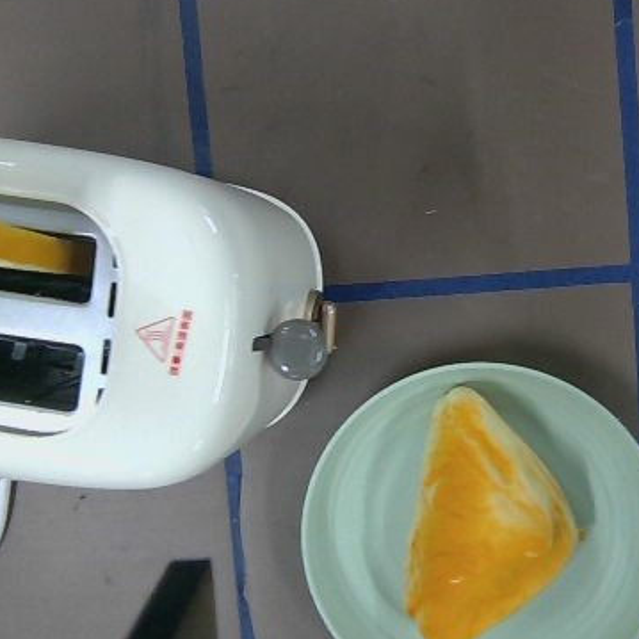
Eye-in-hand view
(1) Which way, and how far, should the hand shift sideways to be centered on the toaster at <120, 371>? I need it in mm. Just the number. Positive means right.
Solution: -118
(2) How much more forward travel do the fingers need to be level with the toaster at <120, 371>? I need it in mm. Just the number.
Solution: 152
